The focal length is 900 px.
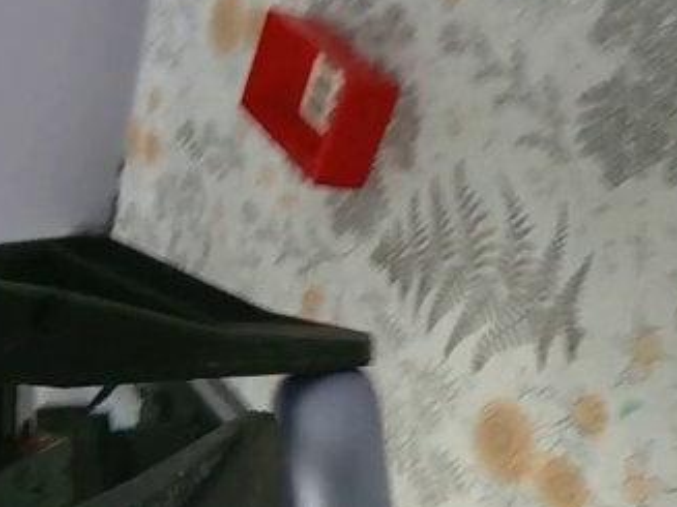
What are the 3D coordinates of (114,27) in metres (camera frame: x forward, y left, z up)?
(0.829, 0.187, 0.193)

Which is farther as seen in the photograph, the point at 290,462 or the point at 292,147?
the point at 292,147

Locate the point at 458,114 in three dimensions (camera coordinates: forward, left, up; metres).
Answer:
(0.453, -0.061, 0.069)

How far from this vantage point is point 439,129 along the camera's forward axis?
465 millimetres

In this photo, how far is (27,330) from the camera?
0.178 metres

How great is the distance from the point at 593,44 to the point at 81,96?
56.5 centimetres

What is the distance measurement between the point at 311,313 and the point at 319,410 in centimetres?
35.3

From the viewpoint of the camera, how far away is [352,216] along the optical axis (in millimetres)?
526

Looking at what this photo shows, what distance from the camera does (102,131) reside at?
2.835 feet

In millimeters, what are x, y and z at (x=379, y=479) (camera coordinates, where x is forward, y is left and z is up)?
(208, -10, -53)

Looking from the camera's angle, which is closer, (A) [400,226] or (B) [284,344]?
(B) [284,344]

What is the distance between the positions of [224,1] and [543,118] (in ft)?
1.025

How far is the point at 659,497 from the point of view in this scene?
1.153ft

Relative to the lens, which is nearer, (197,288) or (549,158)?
(197,288)

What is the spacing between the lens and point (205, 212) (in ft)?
2.195

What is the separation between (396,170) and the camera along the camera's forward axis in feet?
1.622

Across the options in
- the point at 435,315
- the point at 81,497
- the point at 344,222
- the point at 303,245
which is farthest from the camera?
the point at 303,245

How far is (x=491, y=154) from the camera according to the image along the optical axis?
0.434 metres

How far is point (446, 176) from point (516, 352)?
0.100 meters

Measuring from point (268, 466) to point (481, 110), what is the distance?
327 mm

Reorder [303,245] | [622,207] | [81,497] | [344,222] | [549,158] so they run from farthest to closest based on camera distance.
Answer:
[303,245], [344,222], [549,158], [622,207], [81,497]

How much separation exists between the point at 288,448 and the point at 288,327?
29 mm

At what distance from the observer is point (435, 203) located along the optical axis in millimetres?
467
